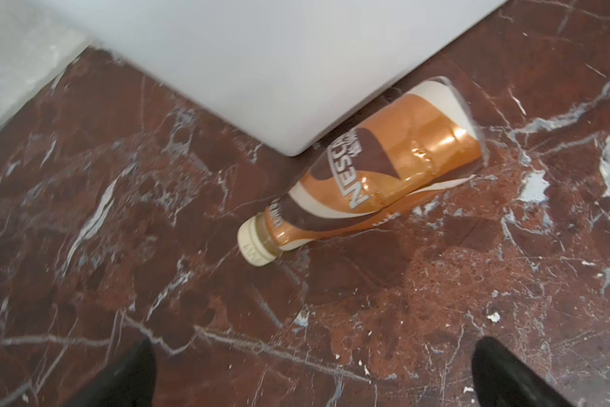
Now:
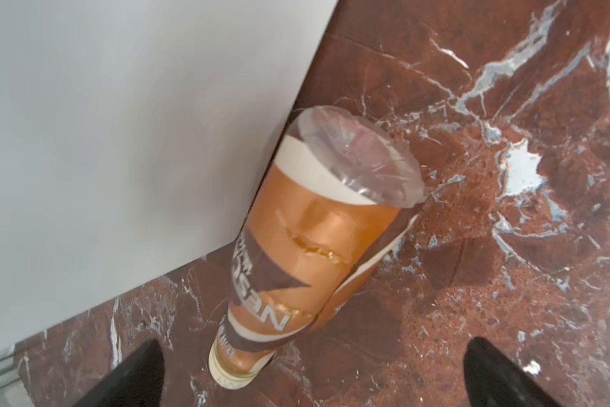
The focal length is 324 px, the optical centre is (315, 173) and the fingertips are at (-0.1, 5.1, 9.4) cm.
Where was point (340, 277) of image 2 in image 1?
[418, 184]
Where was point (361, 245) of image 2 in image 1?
[449, 164]
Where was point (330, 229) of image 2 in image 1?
[440, 142]
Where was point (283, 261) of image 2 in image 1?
[392, 153]
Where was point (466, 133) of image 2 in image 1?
[509, 152]
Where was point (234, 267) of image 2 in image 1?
[335, 152]
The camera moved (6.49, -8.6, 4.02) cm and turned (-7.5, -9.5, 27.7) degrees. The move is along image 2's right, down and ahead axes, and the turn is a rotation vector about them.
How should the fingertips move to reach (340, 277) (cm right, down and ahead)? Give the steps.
Same point in image 1: (418, 184)
Lens distortion: small
Without the rotation = (418, 184) rotated by (7.5, 9.5, -27.7) degrees = (463, 75)
Shift in y = 75 − 277 = -202 px
Pixels from centre = 75 − 173 = -98 px
Depth = (focal length × move down − pixels from centre × move ahead) ÷ shift = (324 × (-8.6) − (-98) × 4.02) ÷ (-202) = (-2786.4 − (-393.96)) ÷ (-202) = -2392.44 ÷ (-202) = 11.8 cm
Right of the camera ≈ 0.9 cm
Down from the camera ≈ 3.6 cm
Offset = (right, down, depth) − fingertips = (0.9, 3.6, 11.8) − (-0.1, 5.1, 9.4) = (1.0, -1.5, 2.4) cm
If I closed now, would that point be between the fingertips? no
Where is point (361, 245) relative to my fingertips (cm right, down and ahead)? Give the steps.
Same point in image 1: (449, 164)
Lens distortion: small
Without the rotation = (449, 164) rotated by (7.5, 9.5, -27.7) degrees = (486, 38)
Shift in y = 38 − 245 = -207 px
Pixels from centre = 38 − 173 = -135 px
Depth = (focal length × move down − pixels from centre × move ahead) ÷ shift = (324 × (-8.6) − (-135) × 4.02) ÷ (-207) = (-2786.4 − (-542.7)) ÷ (-207) = -2243.7 ÷ (-207) = 10.8 cm
Right of the camera = (x − centre x) × depth ÷ focal length = (361 − 315) × 10.8 ÷ 324 = 1.5 cm
Down from the camera = (y − centre y) × depth ÷ focal length = (245 − 173) × 10.8 ÷ 324 = 2.4 cm
Offset = (right, down, depth) − fingertips = (1.5, 2.4, 10.8) − (-0.1, 5.1, 9.4) = (1.6, -2.7, 1.4) cm
If I closed now, would that point be between the fingertips? no
